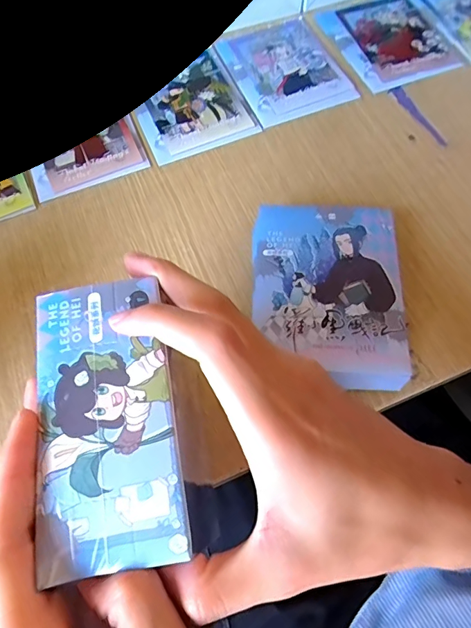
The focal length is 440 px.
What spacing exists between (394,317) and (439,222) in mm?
124

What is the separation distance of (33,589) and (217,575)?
0.062 m

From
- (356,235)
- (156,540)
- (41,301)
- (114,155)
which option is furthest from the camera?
(114,155)

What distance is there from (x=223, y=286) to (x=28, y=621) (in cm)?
26.3

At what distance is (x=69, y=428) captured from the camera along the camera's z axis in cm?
16.9

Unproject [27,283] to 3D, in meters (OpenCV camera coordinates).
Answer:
(-0.177, -0.026, 0.371)

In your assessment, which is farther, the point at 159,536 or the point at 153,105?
the point at 153,105

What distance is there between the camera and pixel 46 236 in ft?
1.282

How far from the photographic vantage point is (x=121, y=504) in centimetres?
15.8

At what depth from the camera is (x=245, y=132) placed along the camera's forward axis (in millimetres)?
428

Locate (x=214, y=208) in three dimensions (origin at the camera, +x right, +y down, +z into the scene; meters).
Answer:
(-0.019, -0.096, 0.398)

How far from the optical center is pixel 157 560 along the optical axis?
152mm

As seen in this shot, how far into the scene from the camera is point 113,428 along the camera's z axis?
0.169 metres

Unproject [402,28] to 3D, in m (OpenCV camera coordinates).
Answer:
(0.181, -0.310, 0.474)

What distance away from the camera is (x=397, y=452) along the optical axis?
7.20 inches

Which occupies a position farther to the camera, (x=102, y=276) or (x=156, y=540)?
(x=102, y=276)

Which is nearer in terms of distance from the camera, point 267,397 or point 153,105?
point 267,397

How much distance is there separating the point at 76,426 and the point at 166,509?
0.154 ft

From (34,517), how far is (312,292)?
229 mm

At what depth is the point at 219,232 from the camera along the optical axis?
0.387 m

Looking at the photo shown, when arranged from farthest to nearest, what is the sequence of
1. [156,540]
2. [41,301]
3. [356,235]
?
[356,235] → [41,301] → [156,540]

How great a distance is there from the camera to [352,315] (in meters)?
0.316

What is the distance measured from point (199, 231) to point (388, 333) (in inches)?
7.18
